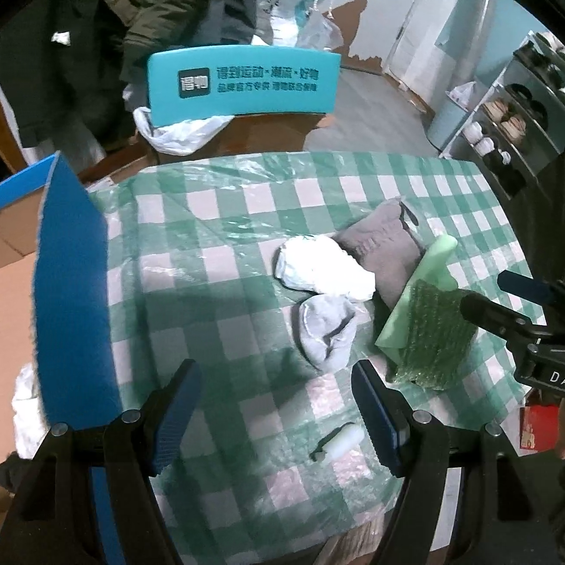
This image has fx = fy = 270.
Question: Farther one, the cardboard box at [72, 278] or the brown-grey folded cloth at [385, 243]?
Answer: Farther: the brown-grey folded cloth

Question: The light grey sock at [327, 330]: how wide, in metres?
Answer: My estimate is 0.046 m.

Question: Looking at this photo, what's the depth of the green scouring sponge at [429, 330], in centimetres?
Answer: Looks like 20.0 cm.

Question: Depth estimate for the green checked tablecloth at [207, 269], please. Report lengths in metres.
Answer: It's roughly 0.232 m from the lens.

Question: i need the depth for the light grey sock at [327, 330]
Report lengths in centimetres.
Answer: 20.4 cm from the camera.

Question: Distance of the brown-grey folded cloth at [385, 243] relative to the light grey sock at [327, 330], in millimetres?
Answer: Looks like 100 mm.

